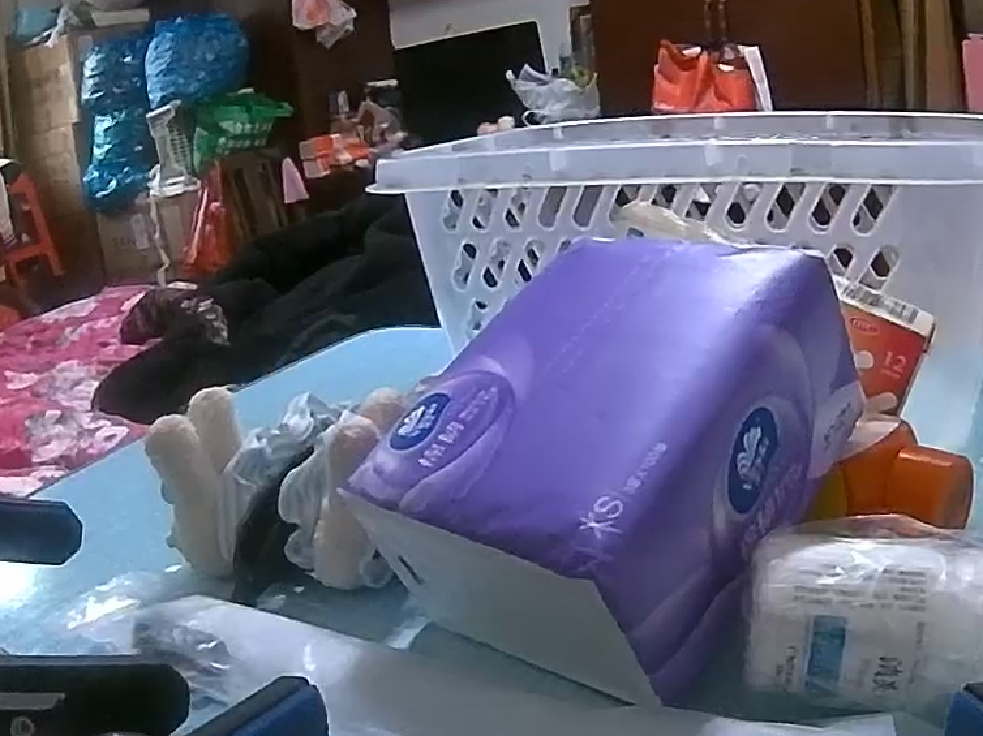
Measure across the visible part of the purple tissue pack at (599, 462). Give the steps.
Physical size ≈ 13.1 cm
Edges: (482, 641), (741, 248)
Apparent size = √((741 − 482)² + (641 − 248)²) = 471 px
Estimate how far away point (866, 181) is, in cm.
32.4
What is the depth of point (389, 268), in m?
1.518
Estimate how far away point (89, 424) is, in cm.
118.1
